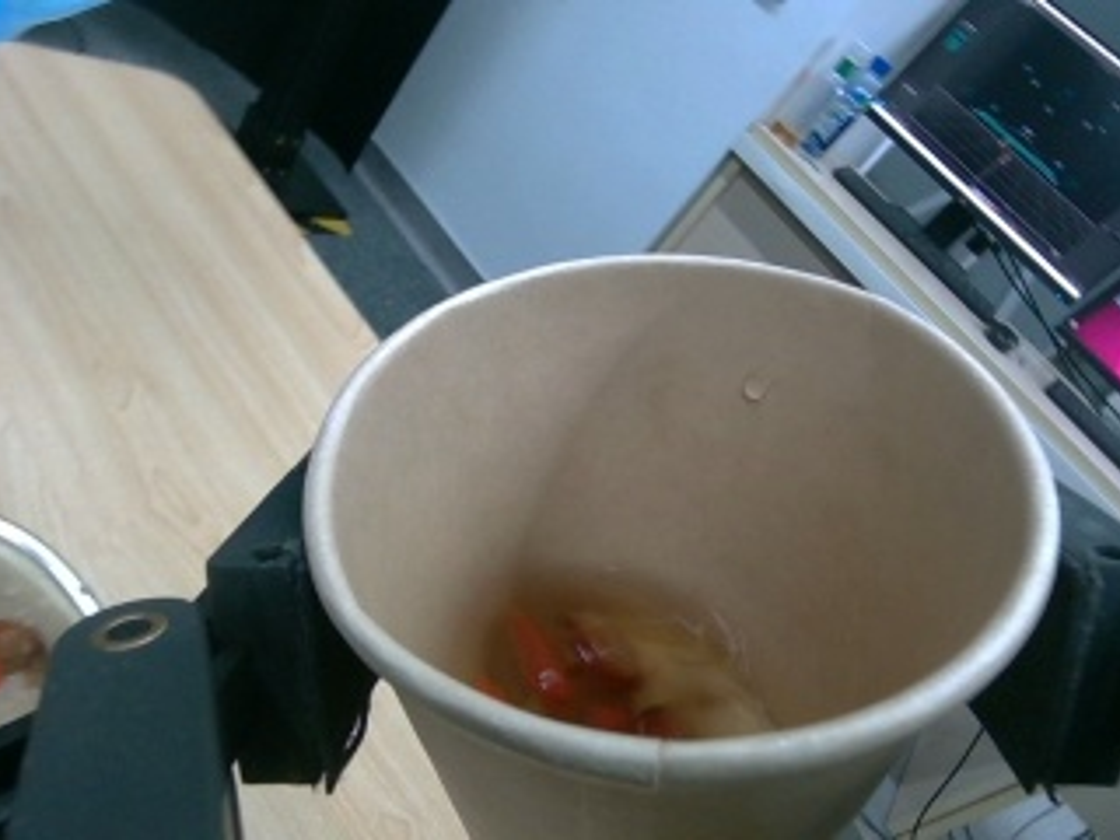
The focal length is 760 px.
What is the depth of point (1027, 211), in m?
1.514
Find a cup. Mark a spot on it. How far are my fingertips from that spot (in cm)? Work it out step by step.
Where the fingertips would meet: pixel (645, 464), depth ≈ 11.2 cm
Cup: pixel (684, 421), depth ≈ 12.2 cm
Ahead = object depth - fingertip depth = 12.2 - 11.2 = 1.0 cm
Right of the fingertips ≈ 0.7 cm
Down from the fingertips ≈ -0.6 cm
Distance = √(ahead² + right² + down²) = √(1.0² + 0.7² + (-0.6)²) = 1.4 cm
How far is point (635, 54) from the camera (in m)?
1.446
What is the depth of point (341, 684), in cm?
7.6
